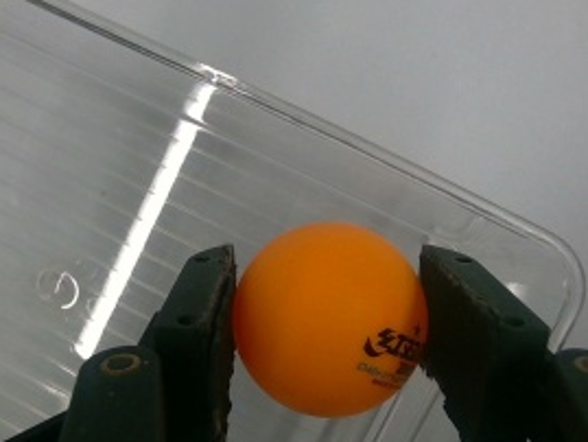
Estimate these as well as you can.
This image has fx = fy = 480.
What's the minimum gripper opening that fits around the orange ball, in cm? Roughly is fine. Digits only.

4

